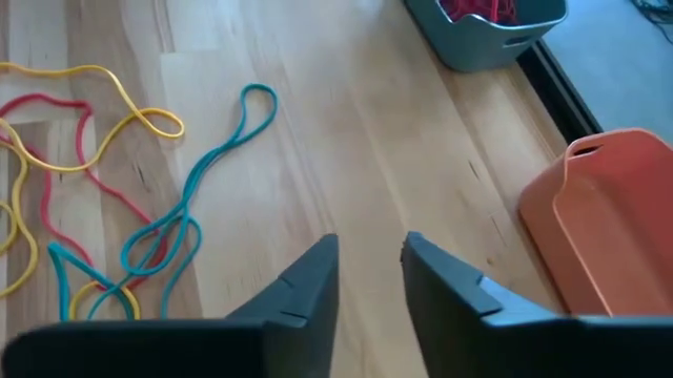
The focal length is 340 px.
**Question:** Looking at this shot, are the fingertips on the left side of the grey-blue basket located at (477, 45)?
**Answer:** yes

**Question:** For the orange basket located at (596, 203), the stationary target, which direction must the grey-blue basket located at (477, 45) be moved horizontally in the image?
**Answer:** right

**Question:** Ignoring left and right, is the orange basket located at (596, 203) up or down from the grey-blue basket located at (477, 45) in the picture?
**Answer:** down

